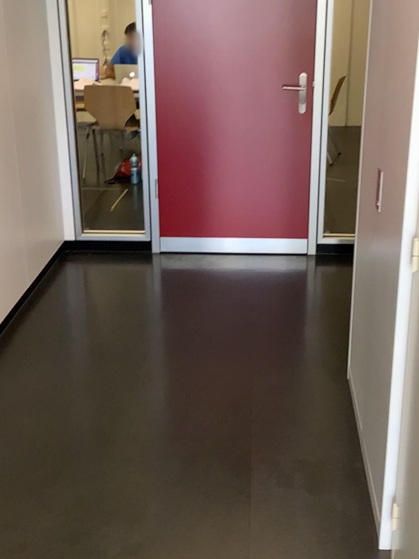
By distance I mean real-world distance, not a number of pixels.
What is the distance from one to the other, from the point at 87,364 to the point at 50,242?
1.27 m

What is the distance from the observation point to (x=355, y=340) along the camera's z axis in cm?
260

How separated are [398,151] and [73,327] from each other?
6.31ft

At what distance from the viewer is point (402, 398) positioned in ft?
6.48

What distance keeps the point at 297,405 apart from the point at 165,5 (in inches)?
93.7

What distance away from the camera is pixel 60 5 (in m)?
4.01

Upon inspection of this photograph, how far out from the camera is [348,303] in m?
3.17

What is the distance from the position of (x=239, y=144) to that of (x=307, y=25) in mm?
792

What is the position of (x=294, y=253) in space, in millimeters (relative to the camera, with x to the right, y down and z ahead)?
(522, -164, 4430)

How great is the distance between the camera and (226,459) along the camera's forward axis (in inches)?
102

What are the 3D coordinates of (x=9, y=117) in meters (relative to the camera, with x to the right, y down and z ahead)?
(-0.95, -0.77, 3.43)

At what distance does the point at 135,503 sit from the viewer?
2383 millimetres

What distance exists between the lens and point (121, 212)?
4741 mm

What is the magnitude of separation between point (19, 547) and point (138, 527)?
1.13 feet

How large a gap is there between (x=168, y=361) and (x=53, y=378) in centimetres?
49

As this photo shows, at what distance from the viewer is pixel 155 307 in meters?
3.75

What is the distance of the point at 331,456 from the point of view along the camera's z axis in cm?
258

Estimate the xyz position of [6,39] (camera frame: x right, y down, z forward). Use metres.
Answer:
(-0.95, -1.12, 3.33)
